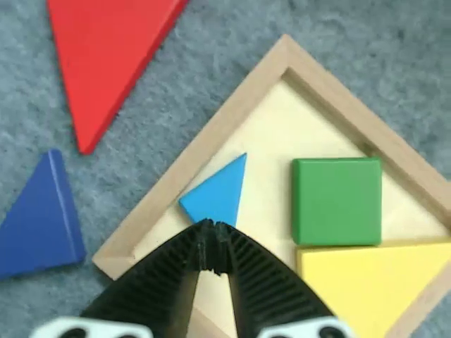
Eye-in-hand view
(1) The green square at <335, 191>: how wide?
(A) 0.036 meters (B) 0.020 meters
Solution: (A) 0.036 meters
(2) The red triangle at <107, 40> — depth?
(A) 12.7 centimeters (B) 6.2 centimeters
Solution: (A) 12.7 centimeters
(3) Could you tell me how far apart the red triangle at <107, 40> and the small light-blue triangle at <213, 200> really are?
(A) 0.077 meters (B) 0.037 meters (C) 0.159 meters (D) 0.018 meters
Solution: (A) 0.077 meters
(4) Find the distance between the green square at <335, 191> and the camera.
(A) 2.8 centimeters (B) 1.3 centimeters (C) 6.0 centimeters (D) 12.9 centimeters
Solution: (D) 12.9 centimeters
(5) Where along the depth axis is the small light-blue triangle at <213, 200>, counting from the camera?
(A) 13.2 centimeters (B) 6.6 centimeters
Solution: (A) 13.2 centimeters
